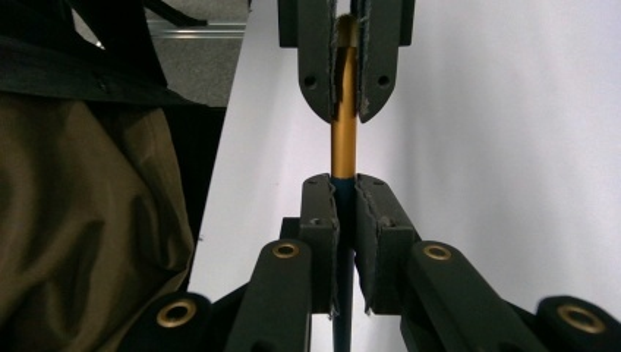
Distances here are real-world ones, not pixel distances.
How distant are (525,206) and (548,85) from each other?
0.316 feet

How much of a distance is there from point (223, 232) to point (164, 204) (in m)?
0.13

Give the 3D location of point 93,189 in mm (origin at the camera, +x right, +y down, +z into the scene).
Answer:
(-184, 11, 268)

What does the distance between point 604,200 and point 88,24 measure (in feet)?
1.70

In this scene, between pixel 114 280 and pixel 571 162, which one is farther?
pixel 114 280

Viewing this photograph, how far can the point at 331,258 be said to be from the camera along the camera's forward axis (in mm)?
76

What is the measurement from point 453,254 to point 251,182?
0.16m

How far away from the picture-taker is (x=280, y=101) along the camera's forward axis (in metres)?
0.23

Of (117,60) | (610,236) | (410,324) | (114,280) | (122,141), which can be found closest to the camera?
(410,324)

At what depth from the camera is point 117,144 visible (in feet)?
1.01

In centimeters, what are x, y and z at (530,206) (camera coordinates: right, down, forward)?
(13.1, 1.7, 18.6)

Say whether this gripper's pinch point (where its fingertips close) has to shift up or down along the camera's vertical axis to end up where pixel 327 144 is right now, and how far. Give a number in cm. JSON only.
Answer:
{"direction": "up", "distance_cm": 3.0}

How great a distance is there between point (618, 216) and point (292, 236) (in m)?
0.20

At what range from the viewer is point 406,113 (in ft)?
0.72

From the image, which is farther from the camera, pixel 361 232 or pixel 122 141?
pixel 122 141

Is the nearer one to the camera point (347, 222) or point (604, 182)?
point (347, 222)

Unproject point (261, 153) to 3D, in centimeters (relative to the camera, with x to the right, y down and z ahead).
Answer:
(-3.2, -1.6, 21.5)

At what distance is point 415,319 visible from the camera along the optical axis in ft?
0.23

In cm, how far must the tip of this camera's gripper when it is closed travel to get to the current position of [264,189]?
9.9

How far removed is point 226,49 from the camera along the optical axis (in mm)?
1118

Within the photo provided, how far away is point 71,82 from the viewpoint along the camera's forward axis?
298mm

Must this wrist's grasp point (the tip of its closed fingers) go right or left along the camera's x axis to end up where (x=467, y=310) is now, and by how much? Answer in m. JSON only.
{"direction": "right", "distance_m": 0.018}

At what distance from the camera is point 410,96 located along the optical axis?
0.23 meters

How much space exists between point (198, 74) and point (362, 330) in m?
1.09

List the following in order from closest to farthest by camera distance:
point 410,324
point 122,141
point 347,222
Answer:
point 410,324
point 347,222
point 122,141

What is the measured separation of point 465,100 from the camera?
0.724 ft

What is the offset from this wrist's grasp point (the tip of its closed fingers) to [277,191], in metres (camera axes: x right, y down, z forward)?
(-0.029, 0.001, 0.091)
